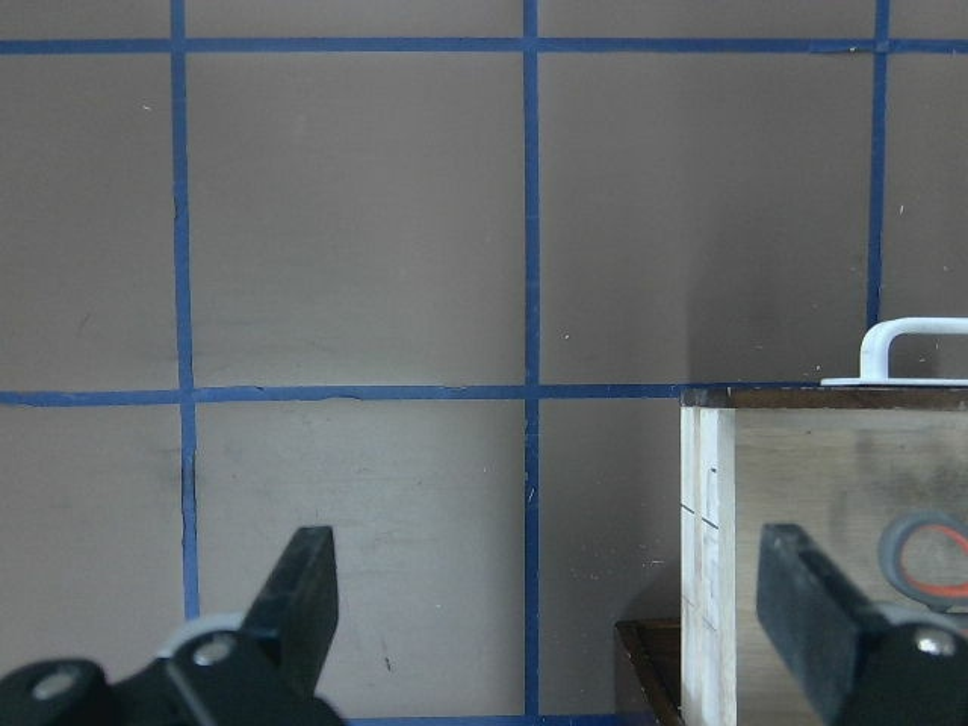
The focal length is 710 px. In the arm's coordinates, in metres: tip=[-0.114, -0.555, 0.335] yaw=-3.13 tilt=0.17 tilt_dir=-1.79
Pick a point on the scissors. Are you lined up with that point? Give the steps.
Scissors: pixel (940, 596)
Going straight down, the gripper lands at: (504, 398)
Error right in the image ≈ 0.229 m
Error up in the image ≈ -0.098 m
Image right, in the arm's axes = (cos(yaw), sin(yaw)) = (cos(-3.13), sin(-3.13)) = (-1.000, -0.012)
Image up, in the arm's axes = (-sin(yaw), cos(yaw)) = (0.012, -1.000)
Move = error right × image right + error up × image up = 0.229 × (-1.000, -0.012) + (-0.098) × (0.012, -1.000) = (-0.230, 0.095) m
Goal = tip + move = (-0.114, -0.555) + (-0.230, 0.095) = (-0.344, -0.460) m
Distance to move = √((-0.230)² + 0.095²) = 0.249 m
Lined up (within 0.02 m)? 0.249 ≥ 0.02, so no
